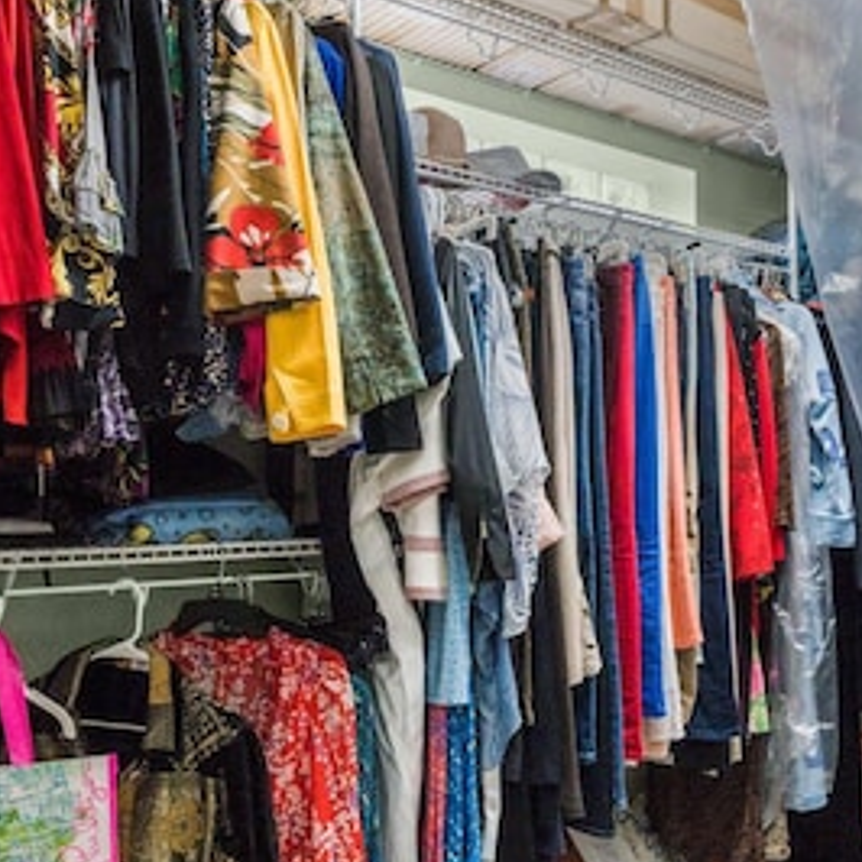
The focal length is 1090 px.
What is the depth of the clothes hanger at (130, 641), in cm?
181.5
